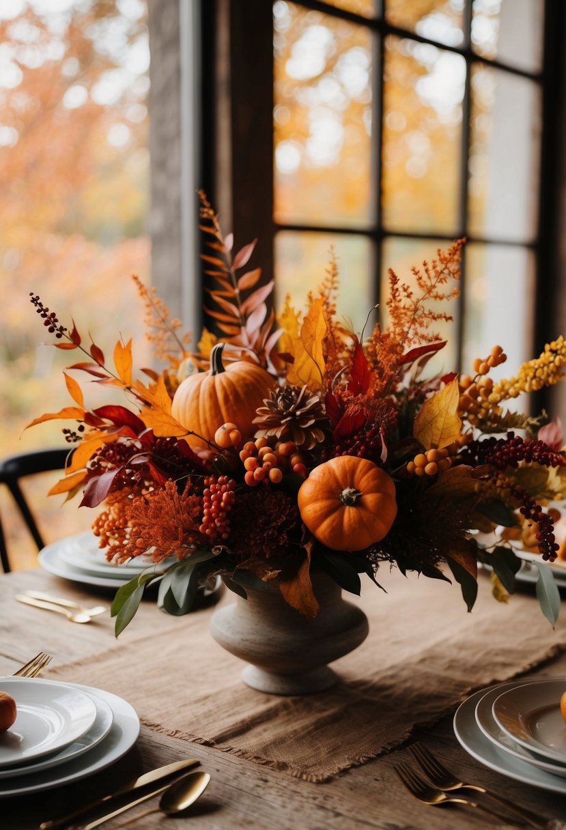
Does the vase pedestal foot fall at a range of less than 3.3 metres from the camera?
yes
Does the small orange pumpkin at (220,398) fall at a range of less than 0.82 metres from the camera?
no
Does the spot at pixel (476,410) fall at a range of less than 1 metre from the camera?
no
Does the gold spoon at (67,603) fall at a range of less than 3 metres from the camera?
yes
Does the white dinner plate at (81,573) fall at a range of less than 1.1 metres from the camera?
no
Does the stone urn vase fall at a range of less than 0.94 metres from the camera?
no
Give me the difference in range between the stacked white plate at (91,562) and the spot at pixel (397,699), the first being farther.
0.41 metres
